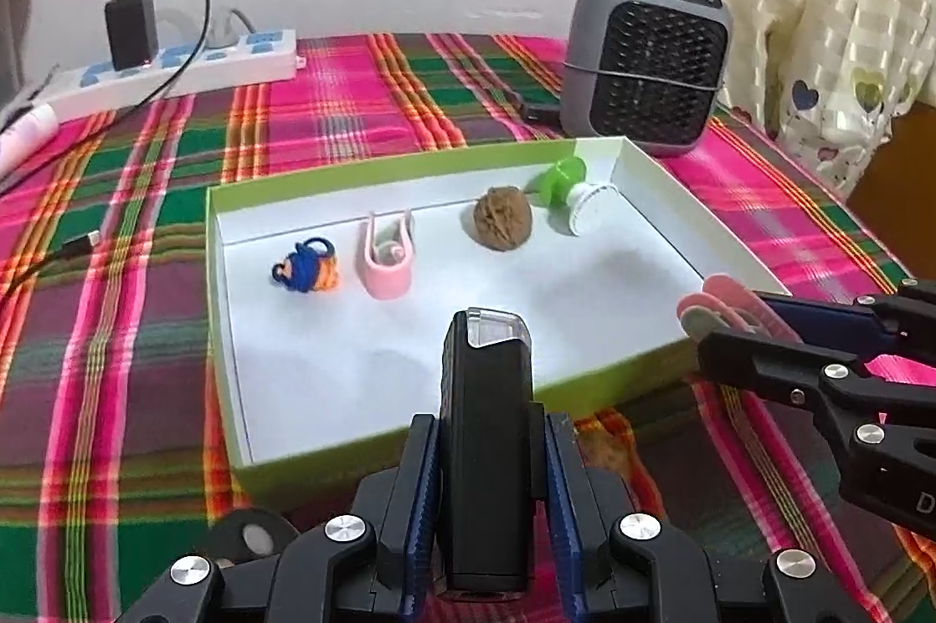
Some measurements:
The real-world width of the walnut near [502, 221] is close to 1.3 inches.
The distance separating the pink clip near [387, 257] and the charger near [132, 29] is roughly 13.2 inches.
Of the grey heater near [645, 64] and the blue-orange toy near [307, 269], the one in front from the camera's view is the blue-orange toy.
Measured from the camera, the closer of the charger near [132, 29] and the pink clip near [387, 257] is the pink clip.
